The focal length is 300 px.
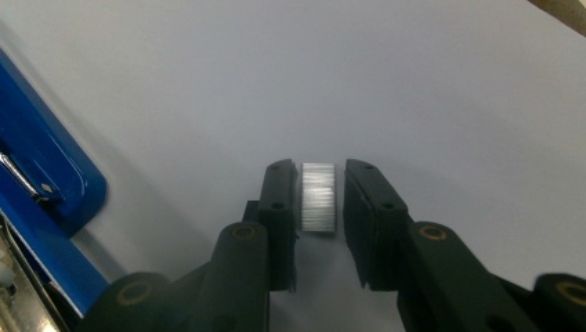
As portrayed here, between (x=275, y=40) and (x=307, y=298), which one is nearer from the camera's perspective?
(x=307, y=298)

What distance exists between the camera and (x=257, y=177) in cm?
11.4

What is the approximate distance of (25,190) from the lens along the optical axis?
0.094 metres

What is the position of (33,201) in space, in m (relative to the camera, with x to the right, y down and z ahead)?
(-0.076, 0.010, 0.087)

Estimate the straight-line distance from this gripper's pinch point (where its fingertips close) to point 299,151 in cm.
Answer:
1.4

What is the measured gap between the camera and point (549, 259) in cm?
10.5

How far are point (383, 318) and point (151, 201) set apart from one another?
0.308ft

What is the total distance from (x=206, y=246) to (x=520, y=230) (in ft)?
0.372

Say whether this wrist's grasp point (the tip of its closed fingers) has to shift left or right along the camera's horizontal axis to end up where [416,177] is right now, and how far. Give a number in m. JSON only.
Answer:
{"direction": "right", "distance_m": 0.038}

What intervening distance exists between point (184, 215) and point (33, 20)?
0.374ft

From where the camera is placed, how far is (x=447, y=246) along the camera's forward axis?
6.2cm

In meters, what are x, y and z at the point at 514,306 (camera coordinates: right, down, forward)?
(0.035, 0.022, 0.047)

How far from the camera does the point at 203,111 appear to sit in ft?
0.397

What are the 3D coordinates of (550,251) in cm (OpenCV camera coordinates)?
(9.1, 3.0, 10.5)

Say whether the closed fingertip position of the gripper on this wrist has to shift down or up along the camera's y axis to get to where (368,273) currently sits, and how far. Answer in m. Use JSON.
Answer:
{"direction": "down", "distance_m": 0.020}

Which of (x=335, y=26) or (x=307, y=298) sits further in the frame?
(x=335, y=26)

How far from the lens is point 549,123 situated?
116 millimetres

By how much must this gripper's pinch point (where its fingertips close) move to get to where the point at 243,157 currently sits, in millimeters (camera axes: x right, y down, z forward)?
(-28, -10, 4)

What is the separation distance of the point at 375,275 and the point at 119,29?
142mm

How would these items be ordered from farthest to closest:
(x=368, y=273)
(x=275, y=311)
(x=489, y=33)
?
(x=489, y=33), (x=275, y=311), (x=368, y=273)

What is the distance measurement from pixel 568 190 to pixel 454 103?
51 millimetres

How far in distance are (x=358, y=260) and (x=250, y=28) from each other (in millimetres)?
104

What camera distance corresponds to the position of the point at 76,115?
0.402 ft

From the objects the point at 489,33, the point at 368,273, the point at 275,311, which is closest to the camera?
the point at 368,273

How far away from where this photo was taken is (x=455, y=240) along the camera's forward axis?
0.064 metres

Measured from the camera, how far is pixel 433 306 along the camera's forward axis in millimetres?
53

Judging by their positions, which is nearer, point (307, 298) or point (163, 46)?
point (307, 298)
